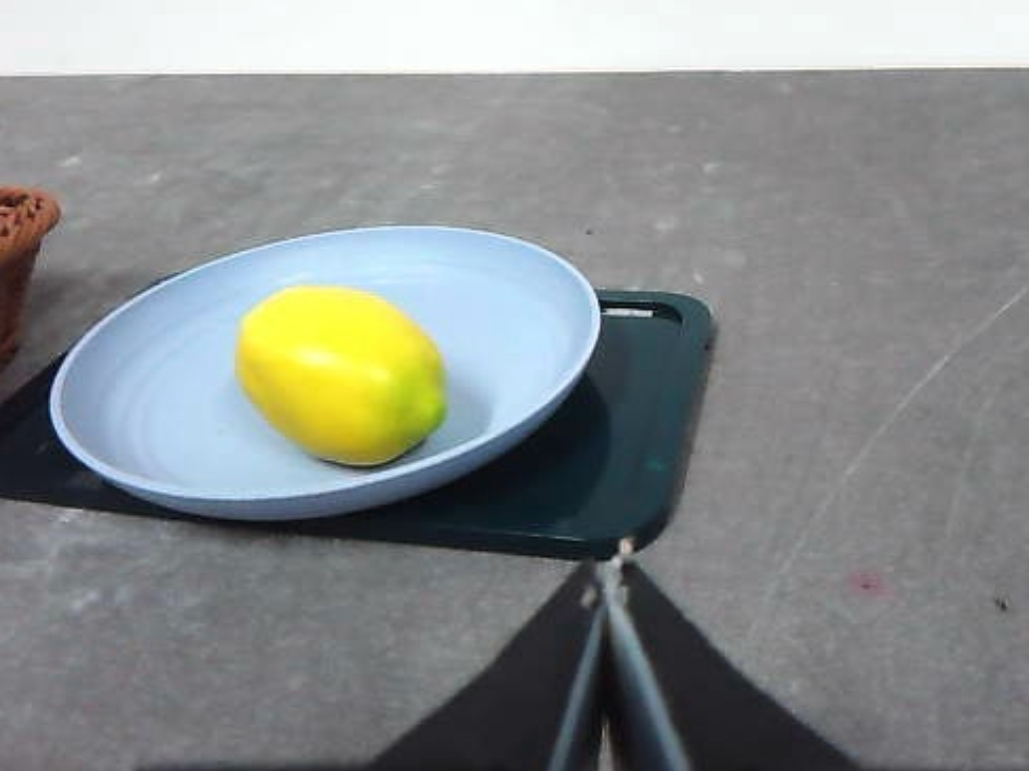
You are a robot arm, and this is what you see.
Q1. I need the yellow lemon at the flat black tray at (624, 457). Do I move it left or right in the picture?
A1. right

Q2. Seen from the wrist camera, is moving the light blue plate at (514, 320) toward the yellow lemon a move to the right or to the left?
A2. left

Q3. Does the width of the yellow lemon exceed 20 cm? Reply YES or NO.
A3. NO

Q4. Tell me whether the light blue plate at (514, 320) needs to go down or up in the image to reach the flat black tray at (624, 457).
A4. down

